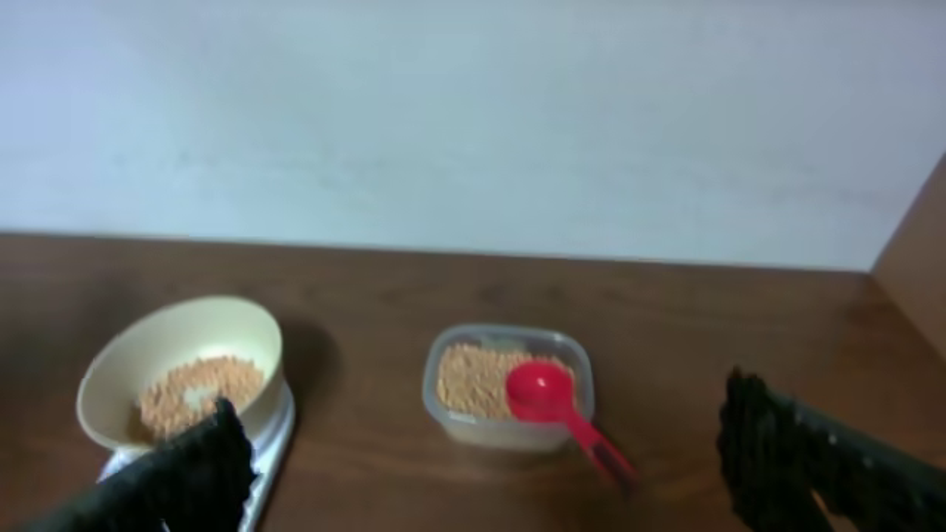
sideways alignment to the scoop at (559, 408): right: 80 millimeters
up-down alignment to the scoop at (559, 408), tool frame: down: 227 millimeters
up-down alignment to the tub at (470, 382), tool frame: down: 235 millimeters
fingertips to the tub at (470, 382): 394 millimeters
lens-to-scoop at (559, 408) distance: 431 millimeters
